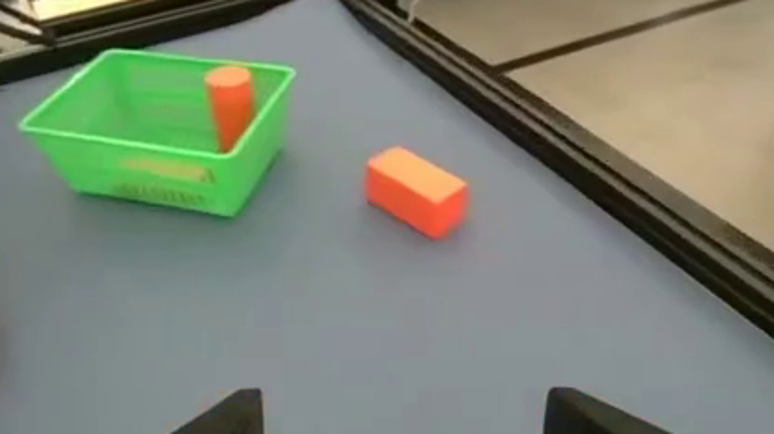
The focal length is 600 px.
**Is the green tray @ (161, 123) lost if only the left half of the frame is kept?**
no

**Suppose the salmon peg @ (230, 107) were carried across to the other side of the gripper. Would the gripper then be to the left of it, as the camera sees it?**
yes

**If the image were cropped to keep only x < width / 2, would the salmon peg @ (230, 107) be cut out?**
no

